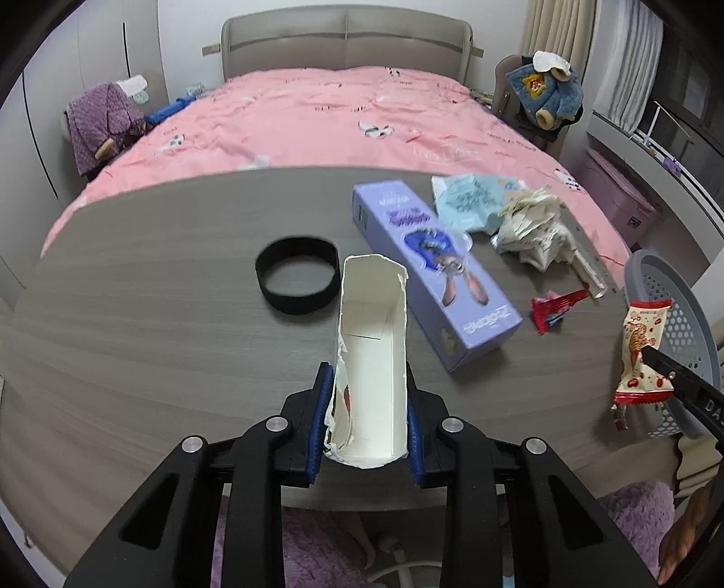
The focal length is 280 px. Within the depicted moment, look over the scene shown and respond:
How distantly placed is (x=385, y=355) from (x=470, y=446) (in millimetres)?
61

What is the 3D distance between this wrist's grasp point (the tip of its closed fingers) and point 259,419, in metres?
0.060

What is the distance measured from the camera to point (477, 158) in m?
0.441

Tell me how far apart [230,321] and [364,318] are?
93 mm

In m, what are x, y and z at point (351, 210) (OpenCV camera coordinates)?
(-0.010, -0.086, 0.234)

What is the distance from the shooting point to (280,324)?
167mm

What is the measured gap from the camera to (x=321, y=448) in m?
0.076

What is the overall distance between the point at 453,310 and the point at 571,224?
0.885 feet

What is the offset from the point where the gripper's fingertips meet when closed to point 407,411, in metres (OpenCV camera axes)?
(0.015, 0.000, -0.041)

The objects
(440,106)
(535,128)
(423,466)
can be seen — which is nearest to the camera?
(423,466)

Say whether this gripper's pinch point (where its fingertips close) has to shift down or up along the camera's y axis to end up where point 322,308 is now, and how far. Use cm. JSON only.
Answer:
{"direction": "up", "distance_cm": 3.5}

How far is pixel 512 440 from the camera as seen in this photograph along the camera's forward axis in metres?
0.131

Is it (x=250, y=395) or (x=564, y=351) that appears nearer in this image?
(x=250, y=395)

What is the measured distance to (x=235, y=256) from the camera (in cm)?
19.7

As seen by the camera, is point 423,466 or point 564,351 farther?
point 564,351

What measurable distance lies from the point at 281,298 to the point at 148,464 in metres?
0.135

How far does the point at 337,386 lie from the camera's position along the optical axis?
0.334ft

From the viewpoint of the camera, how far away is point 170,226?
21.8 centimetres

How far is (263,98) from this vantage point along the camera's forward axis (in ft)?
2.643

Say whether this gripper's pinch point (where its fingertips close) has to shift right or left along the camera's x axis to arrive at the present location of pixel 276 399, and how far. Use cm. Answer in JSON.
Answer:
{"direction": "left", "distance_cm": 4.7}

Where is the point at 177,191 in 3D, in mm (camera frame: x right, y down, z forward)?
(-220, -139, 254)

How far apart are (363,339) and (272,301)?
0.244 feet

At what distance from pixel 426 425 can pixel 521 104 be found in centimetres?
174.0

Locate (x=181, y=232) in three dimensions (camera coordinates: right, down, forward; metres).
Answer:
(-0.169, -0.071, 0.213)

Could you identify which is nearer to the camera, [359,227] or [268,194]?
[359,227]

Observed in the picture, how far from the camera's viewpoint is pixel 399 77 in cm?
126.0

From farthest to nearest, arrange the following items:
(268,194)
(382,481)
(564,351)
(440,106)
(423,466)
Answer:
(440,106), (268,194), (564,351), (382,481), (423,466)
